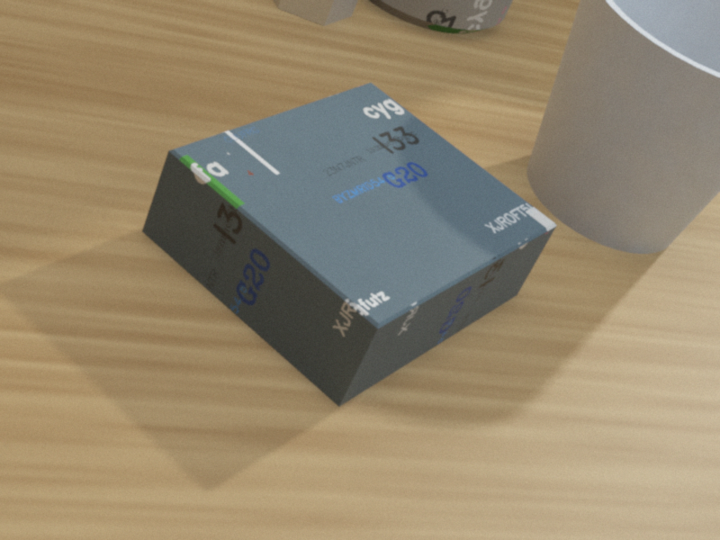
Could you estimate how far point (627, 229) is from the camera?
43.9 centimeters.

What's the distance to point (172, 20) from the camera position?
45.7 centimeters.

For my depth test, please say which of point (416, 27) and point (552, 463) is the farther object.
Point (416, 27).

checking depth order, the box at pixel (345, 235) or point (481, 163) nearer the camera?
The box at pixel (345, 235).

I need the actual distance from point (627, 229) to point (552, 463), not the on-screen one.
11.5 centimeters.

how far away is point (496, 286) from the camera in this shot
37.9 centimeters.

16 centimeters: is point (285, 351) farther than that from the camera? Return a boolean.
True

